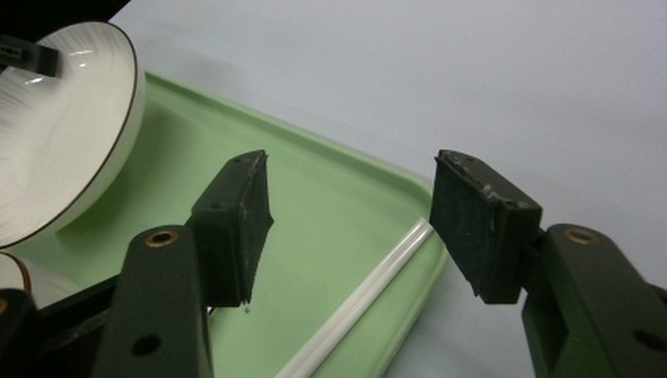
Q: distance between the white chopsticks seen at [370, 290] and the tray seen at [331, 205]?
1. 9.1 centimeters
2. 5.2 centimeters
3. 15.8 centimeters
2.
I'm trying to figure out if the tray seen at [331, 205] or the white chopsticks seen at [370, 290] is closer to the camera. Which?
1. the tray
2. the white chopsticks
2.
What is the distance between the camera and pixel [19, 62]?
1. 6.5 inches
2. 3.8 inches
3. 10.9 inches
3.
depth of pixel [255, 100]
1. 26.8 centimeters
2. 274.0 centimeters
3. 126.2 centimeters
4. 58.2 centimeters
1.
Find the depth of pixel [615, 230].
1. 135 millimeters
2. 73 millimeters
1.
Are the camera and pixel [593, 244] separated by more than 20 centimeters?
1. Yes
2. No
2.
